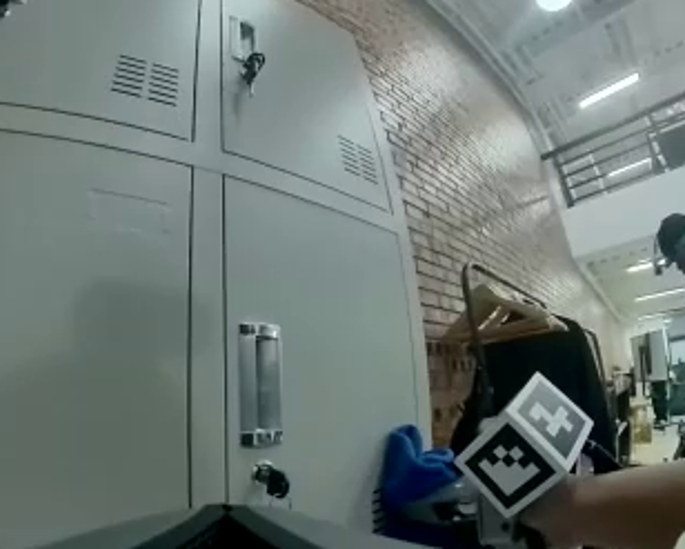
Query: Depth to point (334, 154), please. Measure in centimetres. Number only.
Result: 45.6
Query: Give the range difference of point (441, 136) relative to point (356, 210). Measure in centimetres. Number only.
Result: 182.5
Query: how far away is point (396, 123) from the camera in this shot
Measure in centimetres. Number only.
Result: 187.1
Query: How far does the camera sit from point (90, 176) (centimetres)? Number only.
Result: 22.2
Query: Depth reading at point (159, 403) (centimetres)? Number only.
Result: 20.4
Query: Less than 10 cm between the lens and point (508, 427)? (yes/no)
Result: no
Query: How far is point (508, 427) from point (159, 403) (centimetres)? Number only.
Result: 25.8
